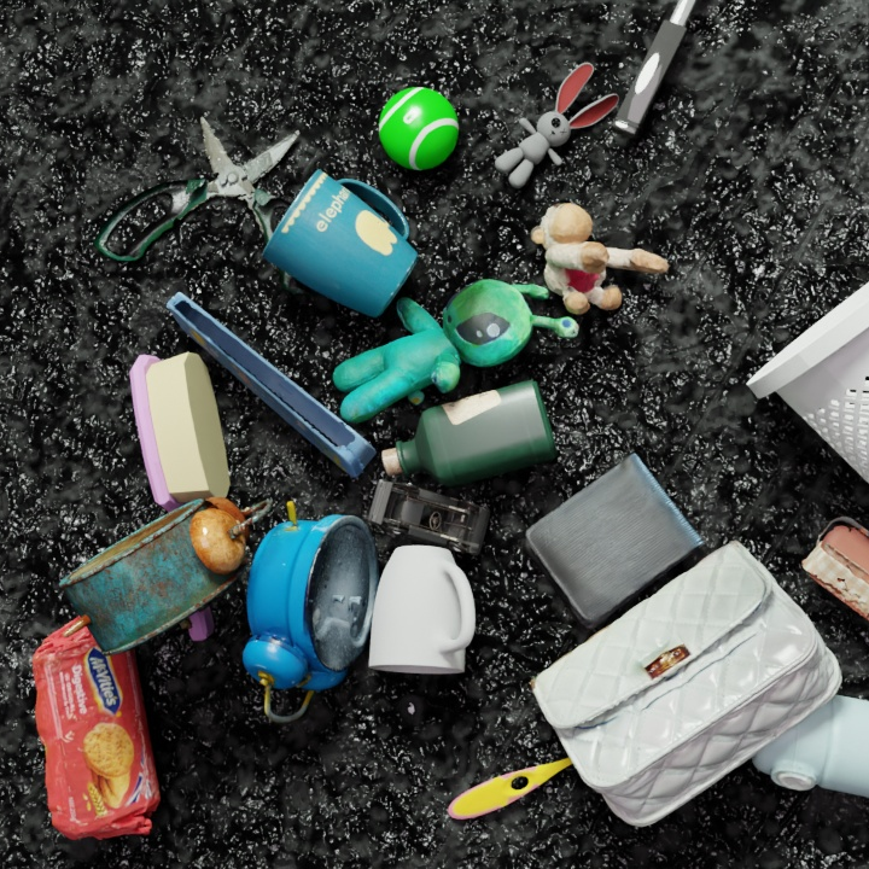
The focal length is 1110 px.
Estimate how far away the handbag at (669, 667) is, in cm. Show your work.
Edge pixels: (572, 764), (799, 606)
Actual span across the view ~ 19.5 cm
Span in pixels = sqrt((799 - 572)**2 + (764 - 606)**2) = 277 px
Distance from the camera = focal length * actual span / span in pixels = 1110 * 19.5 / 277 = 78.1 cm
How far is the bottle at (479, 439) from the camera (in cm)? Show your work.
Edge pixels: (382, 464), (548, 417)
Actual span across the view ~ 13.4 cm
Span in pixels = sqrt((548 - 382)**2 + (464 - 417)**2) = 173 px
Distance from the camera = focal length * actual span / span in pixels = 1110 * 13.4 / 173 = 86.0 cm
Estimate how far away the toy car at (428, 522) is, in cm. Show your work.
Edge pixels: (372, 501), (486, 534)
Actual span across the view ~ 9.2 cm
Span in pixels = sqrt((486 - 372)**2 + (534 - 501)**2) = 119 px
Distance from the camera = focal length * actual span / span in pixels = 1110 * 9.2 / 119 = 85.8 cm
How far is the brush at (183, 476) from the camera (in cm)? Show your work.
Edge pixels: (149, 354), (207, 636)
Actual span across the view ~ 22.8 cm
Span in pixels = sqrt((207 - 149)**2 + (636 - 354)**2) = 288 px
Distance from the camera = focal length * actual span / span in pixels = 1110 * 22.8 / 288 = 87.9 cm
